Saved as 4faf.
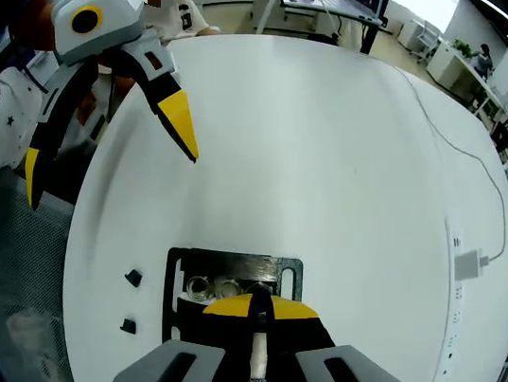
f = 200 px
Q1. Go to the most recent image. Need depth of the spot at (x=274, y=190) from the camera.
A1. 221 mm

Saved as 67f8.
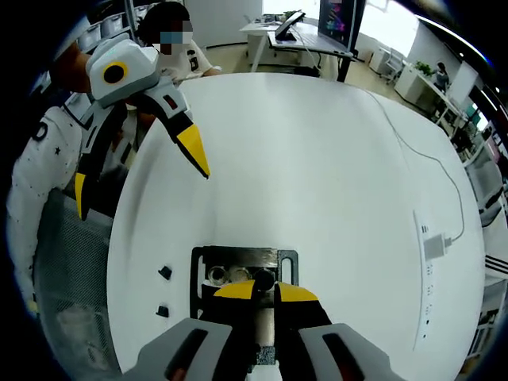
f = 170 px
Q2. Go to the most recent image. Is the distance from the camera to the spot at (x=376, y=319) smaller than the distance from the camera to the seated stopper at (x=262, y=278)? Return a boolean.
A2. False

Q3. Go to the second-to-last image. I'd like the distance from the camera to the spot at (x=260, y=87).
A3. 292 mm

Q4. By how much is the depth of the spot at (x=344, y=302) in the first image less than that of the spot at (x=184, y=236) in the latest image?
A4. 42 mm

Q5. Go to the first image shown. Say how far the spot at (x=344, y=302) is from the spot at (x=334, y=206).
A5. 107 mm

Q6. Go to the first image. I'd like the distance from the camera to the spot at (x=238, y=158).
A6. 237 mm

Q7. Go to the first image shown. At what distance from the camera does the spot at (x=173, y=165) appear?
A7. 233 mm

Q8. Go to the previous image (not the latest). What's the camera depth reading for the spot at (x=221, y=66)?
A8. 320 mm

